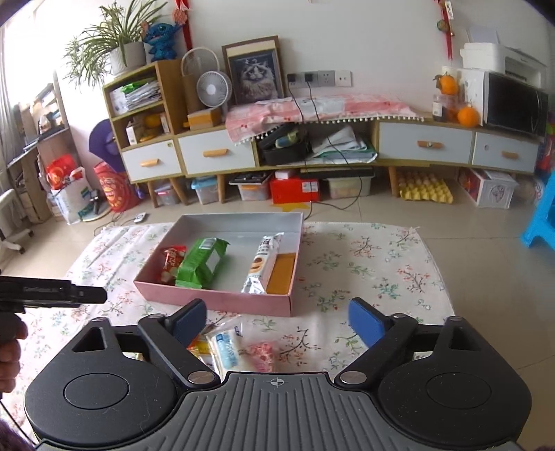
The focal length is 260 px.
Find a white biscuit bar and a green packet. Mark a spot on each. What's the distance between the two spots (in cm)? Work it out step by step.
White biscuit bar: pixel (263, 263), depth ≈ 38.0 cm
Green packet: pixel (203, 261), depth ≈ 38.1 cm
Offset across the image ≈ 9.1 cm
Depth offset = 38.1 − 38.0 = 0.1 cm
Distance = √(offset across the image² + depth offset²) = √(9.1² + 0.1²) = 9.1 cm
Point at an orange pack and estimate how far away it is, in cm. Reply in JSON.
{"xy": [283, 272], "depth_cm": 38.9}
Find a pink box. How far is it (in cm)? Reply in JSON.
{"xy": [215, 299], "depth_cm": 33.9}
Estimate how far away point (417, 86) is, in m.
0.988
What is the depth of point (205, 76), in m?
1.007
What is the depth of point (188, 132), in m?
1.117
